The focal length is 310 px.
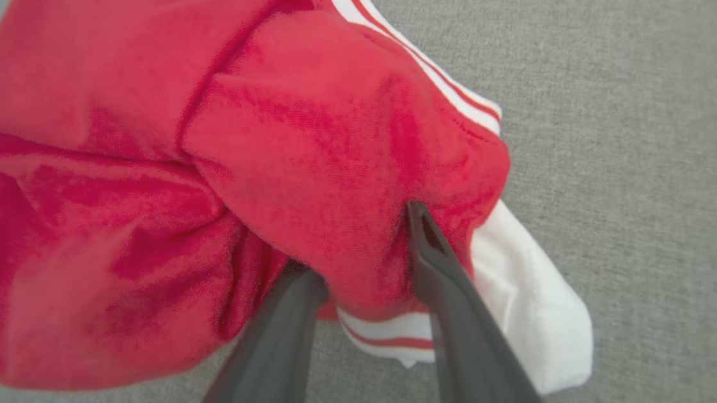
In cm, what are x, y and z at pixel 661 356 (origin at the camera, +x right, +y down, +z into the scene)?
(9.5, 4.9, 9.3)

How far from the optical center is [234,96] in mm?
80

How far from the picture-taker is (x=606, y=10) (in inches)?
5.11

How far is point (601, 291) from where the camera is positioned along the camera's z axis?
0.328 feet

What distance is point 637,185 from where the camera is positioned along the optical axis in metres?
0.107

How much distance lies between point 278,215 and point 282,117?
26 mm

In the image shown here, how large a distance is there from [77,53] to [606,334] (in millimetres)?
176

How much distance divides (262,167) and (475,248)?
72 mm

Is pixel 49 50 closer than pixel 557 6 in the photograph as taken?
Yes

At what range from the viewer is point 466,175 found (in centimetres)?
10.1

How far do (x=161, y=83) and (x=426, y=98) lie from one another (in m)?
0.075

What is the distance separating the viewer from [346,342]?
10.9cm

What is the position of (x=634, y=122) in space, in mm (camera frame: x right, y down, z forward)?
(105, -30, 113)

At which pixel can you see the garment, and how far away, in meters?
(312, 134), 0.082 meters

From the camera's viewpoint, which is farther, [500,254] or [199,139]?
[500,254]

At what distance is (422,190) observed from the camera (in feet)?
0.324

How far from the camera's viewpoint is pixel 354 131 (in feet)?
0.277
